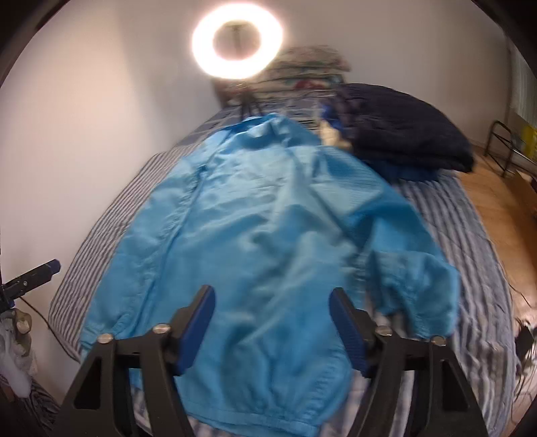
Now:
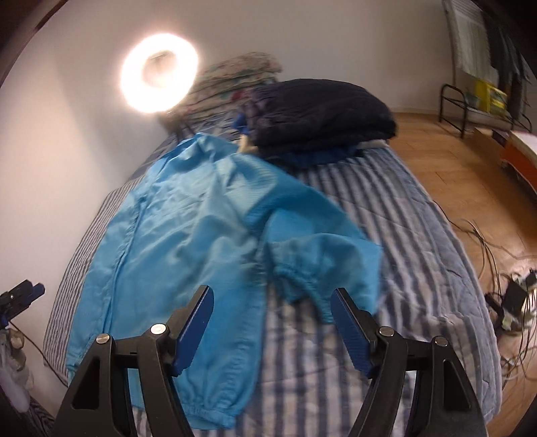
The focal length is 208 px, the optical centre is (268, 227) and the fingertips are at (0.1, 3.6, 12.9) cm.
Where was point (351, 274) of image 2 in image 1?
[442, 295]
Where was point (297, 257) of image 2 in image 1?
[406, 272]
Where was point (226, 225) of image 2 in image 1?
[319, 220]
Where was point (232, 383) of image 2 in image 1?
[322, 393]
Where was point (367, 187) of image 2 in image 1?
[445, 214]
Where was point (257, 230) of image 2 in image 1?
[357, 233]
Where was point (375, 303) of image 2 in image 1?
[453, 324]
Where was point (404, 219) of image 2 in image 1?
[472, 251]
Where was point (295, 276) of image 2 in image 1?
[400, 289]
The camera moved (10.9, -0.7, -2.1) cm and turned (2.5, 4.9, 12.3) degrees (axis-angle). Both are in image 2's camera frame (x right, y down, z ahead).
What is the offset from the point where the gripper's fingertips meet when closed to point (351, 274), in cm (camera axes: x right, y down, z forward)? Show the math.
In image 1: (442, 295)
Lens distortion: too large to triangulate
Estimated depth ≈ 20.1 cm
Right of the camera ≈ 8.7 cm
Down from the camera ≈ 4.9 cm
From the fingertips = (right, down, depth) − fingertips = (8.7, 4.9, 20.1) − (0.1, 3.6, 12.9) = (8.6, 1.3, 7.2) cm
If I closed now, would that point be between the fingertips? no
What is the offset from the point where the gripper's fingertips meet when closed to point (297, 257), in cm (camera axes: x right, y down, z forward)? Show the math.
In image 1: (406, 272)
Lens distortion: too large to triangulate
Estimated depth ≈ 22.3 cm
Right of the camera = (x − centre x) × depth ÷ focal length = (297 − 268) × 22.3 ÷ 208 = 3.1 cm
Down from the camera = (y − centre y) × depth ÷ focal length = (257 − 227) × 22.3 ÷ 208 = 3.2 cm
From the fingertips = (right, down, depth) − fingertips = (3.1, 3.2, 22.3) − (0.1, 3.6, 12.9) = (3.0, -0.4, 9.4) cm
If I closed now, would that point be between the fingertips? no
